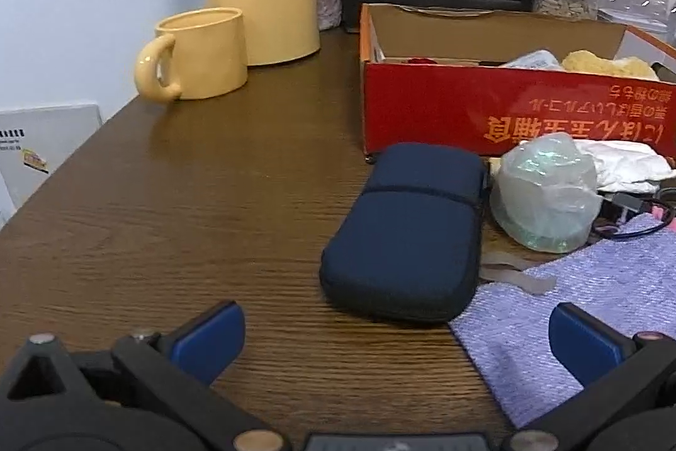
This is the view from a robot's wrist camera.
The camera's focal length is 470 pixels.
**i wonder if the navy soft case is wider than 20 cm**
no

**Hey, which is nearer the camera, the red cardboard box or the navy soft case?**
navy soft case

